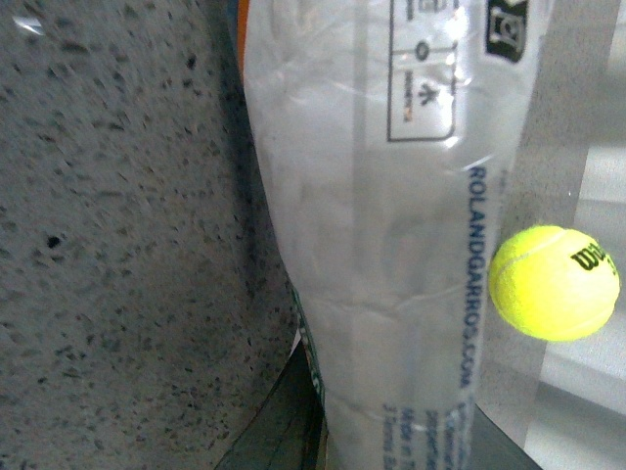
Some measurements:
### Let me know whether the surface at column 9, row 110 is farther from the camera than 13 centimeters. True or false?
False.

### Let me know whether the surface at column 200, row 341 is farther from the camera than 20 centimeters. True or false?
False.

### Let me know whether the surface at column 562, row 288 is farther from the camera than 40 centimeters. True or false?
False.

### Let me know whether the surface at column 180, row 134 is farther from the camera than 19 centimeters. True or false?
False.

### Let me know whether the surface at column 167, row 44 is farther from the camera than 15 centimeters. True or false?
False.

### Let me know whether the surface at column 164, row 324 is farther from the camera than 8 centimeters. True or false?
True.

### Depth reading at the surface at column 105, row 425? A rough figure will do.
About 10 centimeters.

